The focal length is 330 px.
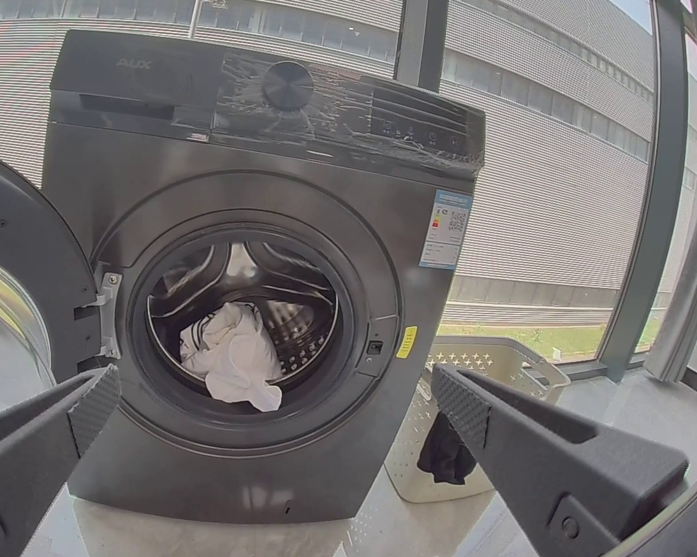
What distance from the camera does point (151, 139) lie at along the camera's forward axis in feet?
1.020

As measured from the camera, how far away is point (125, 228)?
34.2 centimetres

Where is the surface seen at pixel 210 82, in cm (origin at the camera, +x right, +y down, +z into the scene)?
(-14.8, -21.6, 30.4)

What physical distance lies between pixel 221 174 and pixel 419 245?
0.941 ft

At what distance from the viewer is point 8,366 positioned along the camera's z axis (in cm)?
21.7

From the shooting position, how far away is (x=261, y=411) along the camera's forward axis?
1.659 feet

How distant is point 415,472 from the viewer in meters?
0.743

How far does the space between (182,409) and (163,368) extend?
0.232 feet

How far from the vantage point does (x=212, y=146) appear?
0.337 m

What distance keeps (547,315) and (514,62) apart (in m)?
0.990

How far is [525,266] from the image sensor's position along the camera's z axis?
120.8 cm

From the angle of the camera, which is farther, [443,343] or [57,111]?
[443,343]

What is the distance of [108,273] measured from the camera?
0.356 metres

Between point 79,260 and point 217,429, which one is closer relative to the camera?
point 79,260

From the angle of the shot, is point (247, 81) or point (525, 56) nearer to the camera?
point (247, 81)

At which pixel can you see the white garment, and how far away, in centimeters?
[232,352], 52.5 centimeters

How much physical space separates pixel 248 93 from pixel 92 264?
29.4 cm

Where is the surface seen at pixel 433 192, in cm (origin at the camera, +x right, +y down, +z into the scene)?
(11.9, -11.4, 44.9)
